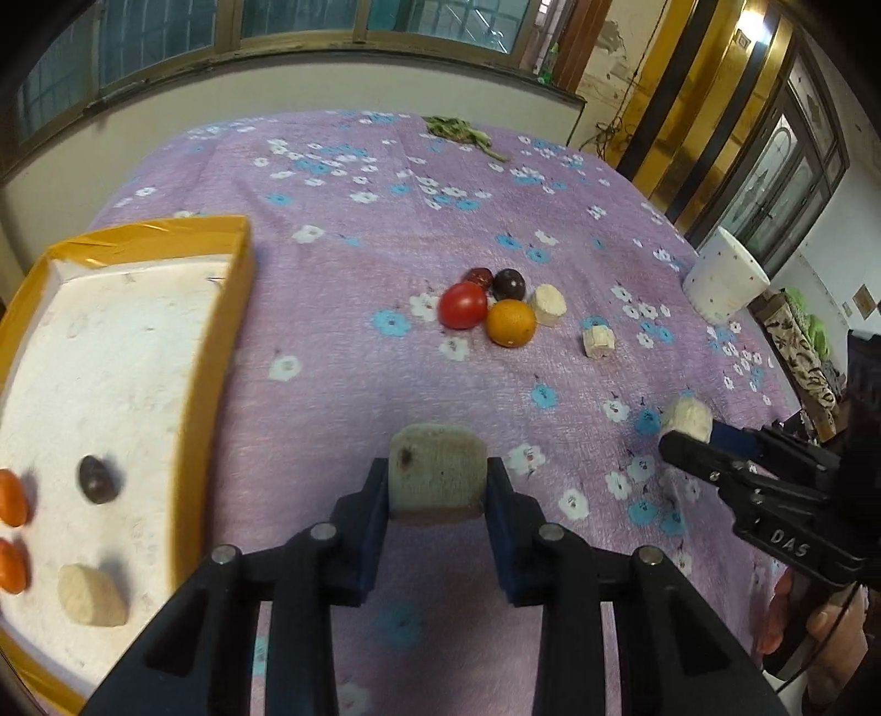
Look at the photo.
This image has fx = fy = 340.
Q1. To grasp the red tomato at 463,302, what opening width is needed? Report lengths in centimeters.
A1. Around 3.0 cm, I'd say.

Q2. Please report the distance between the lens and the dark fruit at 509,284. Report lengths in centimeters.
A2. Looks like 22.5 cm.

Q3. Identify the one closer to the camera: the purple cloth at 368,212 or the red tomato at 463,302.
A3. Going with the red tomato.

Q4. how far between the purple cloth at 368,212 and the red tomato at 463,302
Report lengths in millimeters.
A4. Estimated: 146 mm.

